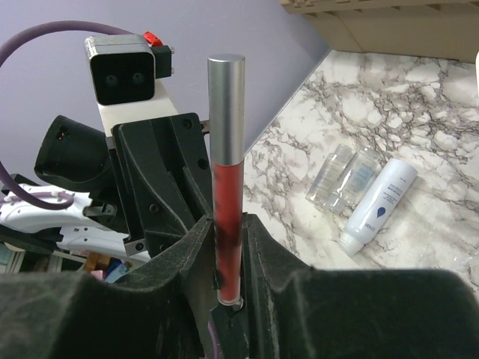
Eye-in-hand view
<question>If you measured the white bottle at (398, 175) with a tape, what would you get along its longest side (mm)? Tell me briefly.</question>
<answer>The real-world length of the white bottle at (398, 175) comes to approximately 154 mm.</answer>
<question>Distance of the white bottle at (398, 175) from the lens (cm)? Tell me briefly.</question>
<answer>Relative to the camera, the white bottle at (398, 175) sits at a depth of 41.5 cm.</answer>
